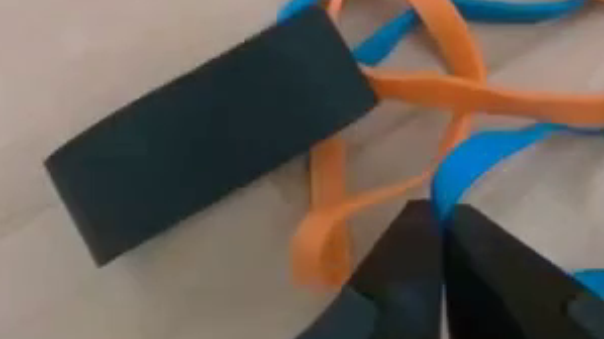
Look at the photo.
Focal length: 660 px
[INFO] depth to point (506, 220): 12 cm
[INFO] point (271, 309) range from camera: 12 cm
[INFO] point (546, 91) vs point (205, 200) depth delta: 2 cm
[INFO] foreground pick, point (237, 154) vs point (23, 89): point (237, 154)
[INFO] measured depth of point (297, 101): 10 cm
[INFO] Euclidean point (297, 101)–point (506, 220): 5 cm
